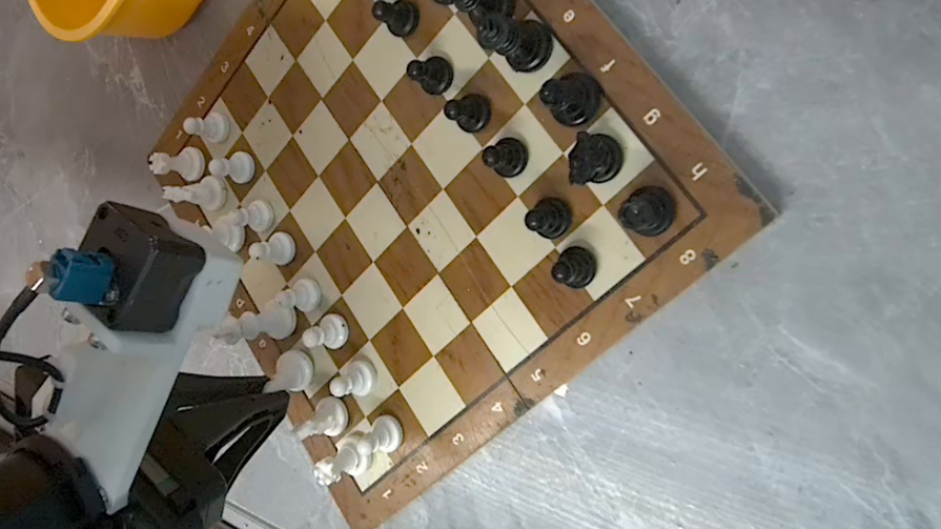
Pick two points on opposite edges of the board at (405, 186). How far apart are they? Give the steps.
True size ≈ 23.9 cm
Edges: (249, 6), (571, 379)
Apparent size = √((571 - 249)² + (379 - 6)²) = 493 px
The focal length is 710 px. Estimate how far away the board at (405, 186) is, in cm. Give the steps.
Depth = focal length × true size / apparent size = 710 × 23.9 / 493 = 34.4 cm
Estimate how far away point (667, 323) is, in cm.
28.3
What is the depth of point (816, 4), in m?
0.25
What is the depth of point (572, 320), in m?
0.29
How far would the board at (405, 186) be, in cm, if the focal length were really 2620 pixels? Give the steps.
Depth = focal length × true size / apparent size = 2620 × 23.9 / 493 = 127.0 cm
